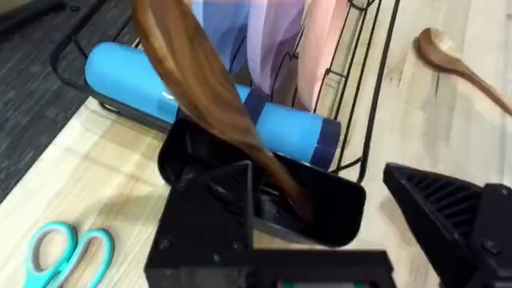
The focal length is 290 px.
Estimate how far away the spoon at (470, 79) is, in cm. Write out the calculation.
Real span ≈ 18.3 cm
Endpoints: (420, 34), (506, 113)
Span in the image = √((506 - 420)² + (113 - 34)²) = 117 px
Depth = focal length × real span / span in the image = 290 × 18.3 / 117 = 45.4 cm
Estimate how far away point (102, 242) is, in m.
0.295
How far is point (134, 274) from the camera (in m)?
0.292
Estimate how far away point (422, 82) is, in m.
0.451
